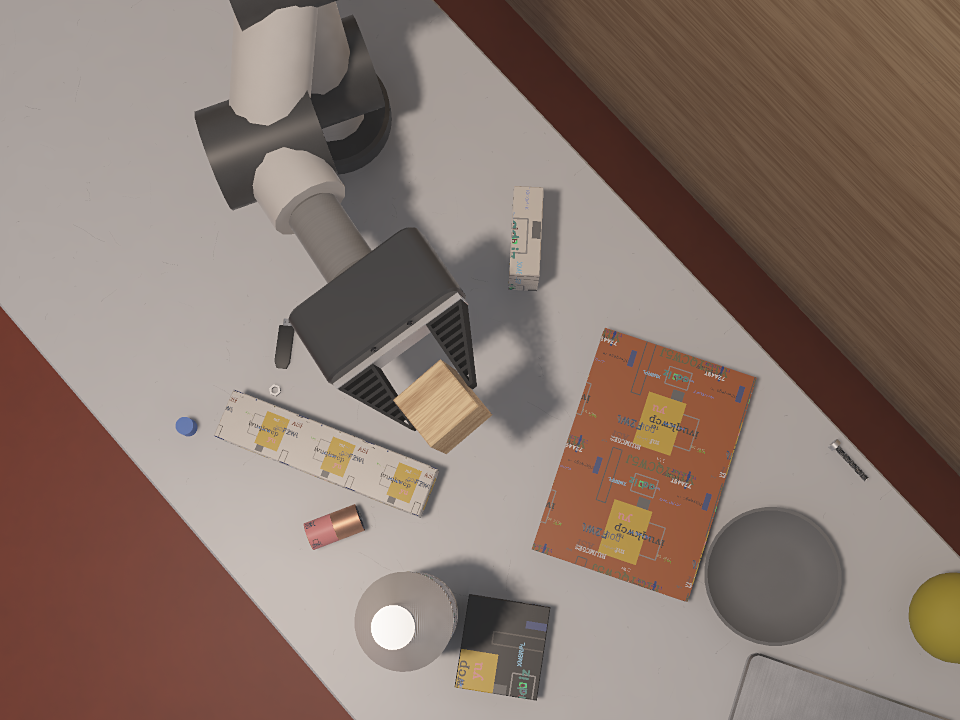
In camera coordinates, the point at (723, 658) has a depth of 3.9 feet.
In the real scene, the box at pixel (526, 238) and the cap at pixel (186, 426) are separated by 1.2 feet, point to point.
The point at (760, 336) lies at a distance from the block at pixel (442, 407) of about 3.4 feet.
Checking the cap at pixel (186, 426) against the block at pixel (442, 407), the farther from the camera turns out to be the cap.
Ranking the box at pixel (526, 238) and the point at (760, 336) by depth, the farther comes out as the point at (760, 336).
Of the pair the point at (755, 505) and the point at (846, 424), the one farther out is the point at (846, 424).
Measured from the camera, the point at (384, 139) is 4.1 feet away.
